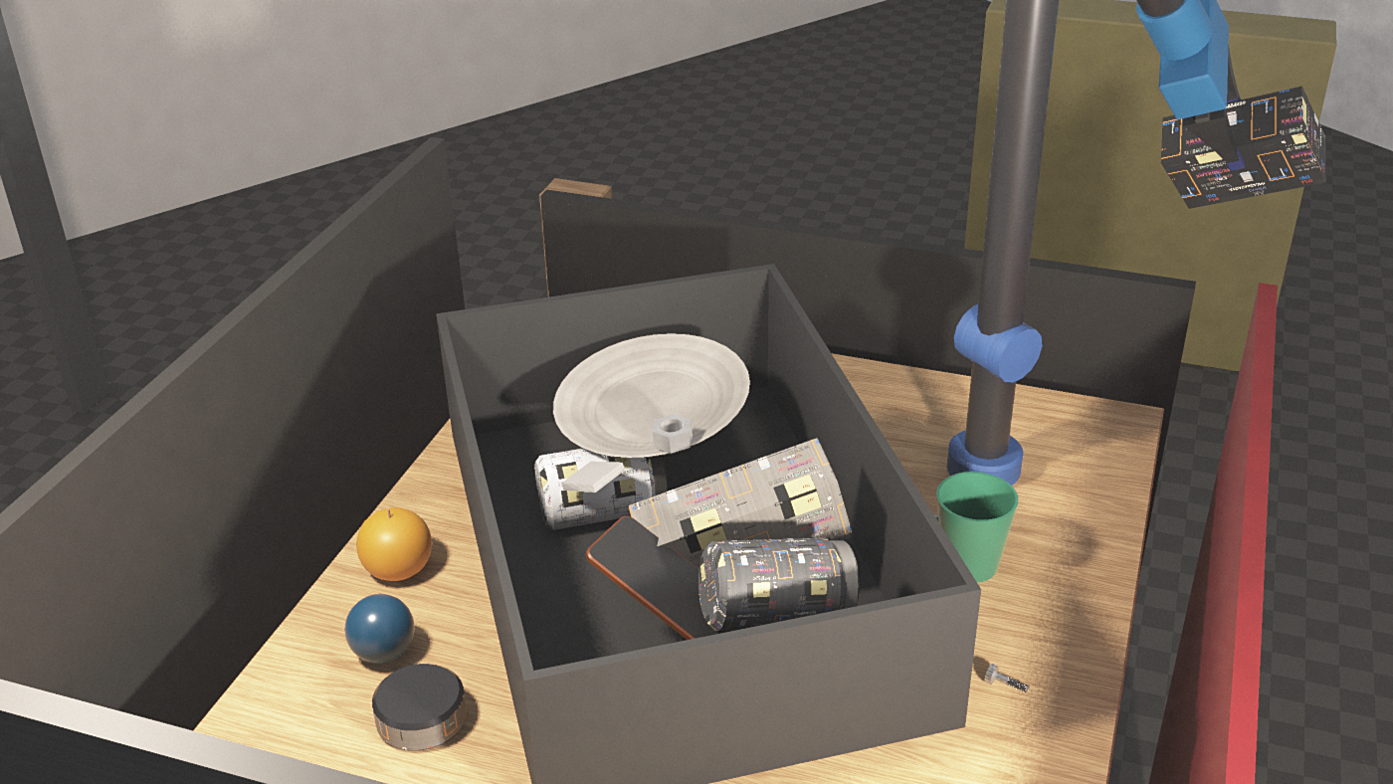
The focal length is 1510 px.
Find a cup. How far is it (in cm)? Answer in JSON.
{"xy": [979, 504], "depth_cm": 158.4}
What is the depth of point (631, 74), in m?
4.69
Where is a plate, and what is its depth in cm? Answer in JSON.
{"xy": [648, 391], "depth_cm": 169.7}
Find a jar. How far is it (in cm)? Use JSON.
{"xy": [605, 499], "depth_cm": 160.6}
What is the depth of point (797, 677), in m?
1.30
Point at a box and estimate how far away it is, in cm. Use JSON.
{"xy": [1264, 144], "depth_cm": 166.1}
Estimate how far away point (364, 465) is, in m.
1.91
